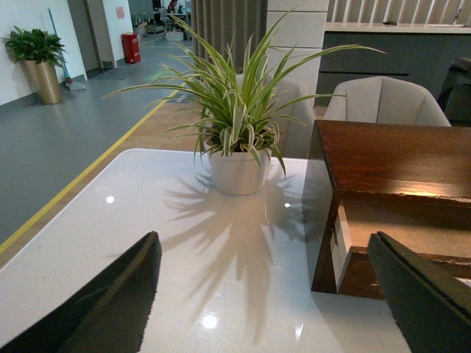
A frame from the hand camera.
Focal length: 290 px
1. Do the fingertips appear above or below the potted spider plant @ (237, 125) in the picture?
below
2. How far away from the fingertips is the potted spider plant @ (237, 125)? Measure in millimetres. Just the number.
436
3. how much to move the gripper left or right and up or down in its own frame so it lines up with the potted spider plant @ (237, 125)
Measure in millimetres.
left by 4; down by 107
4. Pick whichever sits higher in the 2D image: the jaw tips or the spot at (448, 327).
the jaw tips
